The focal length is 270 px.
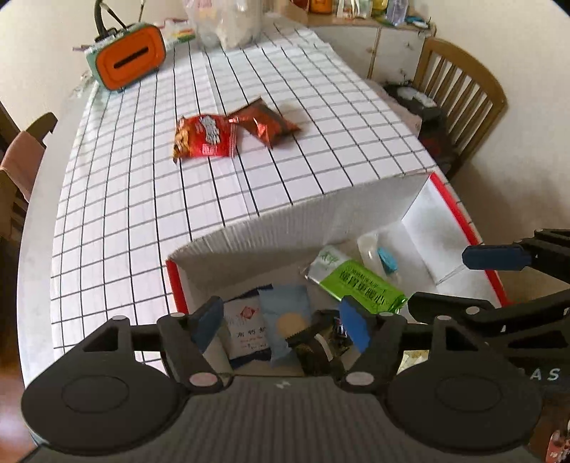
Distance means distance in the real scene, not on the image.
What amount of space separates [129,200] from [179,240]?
124 millimetres

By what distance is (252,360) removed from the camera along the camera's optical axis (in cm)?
25.7

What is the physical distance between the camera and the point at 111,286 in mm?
306

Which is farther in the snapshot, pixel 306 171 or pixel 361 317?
pixel 306 171

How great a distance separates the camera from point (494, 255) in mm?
150

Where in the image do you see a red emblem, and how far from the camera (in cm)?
(247, 311), 27.6 cm

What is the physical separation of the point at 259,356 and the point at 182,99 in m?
0.506

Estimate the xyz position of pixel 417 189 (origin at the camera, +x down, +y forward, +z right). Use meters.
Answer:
(-0.055, 0.274, 0.154)

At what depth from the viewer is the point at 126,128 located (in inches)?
17.77

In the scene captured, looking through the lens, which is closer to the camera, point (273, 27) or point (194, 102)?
point (194, 102)

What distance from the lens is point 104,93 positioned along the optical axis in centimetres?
52.7

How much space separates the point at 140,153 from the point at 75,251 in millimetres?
206

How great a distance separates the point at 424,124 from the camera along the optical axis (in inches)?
34.11

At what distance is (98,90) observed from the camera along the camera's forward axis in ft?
1.738

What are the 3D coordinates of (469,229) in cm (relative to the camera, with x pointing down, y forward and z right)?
(-0.8, 22.0, 18.7)

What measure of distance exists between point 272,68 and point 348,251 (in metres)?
0.470

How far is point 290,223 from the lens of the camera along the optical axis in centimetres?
24.2

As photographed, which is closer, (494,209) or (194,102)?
(194,102)
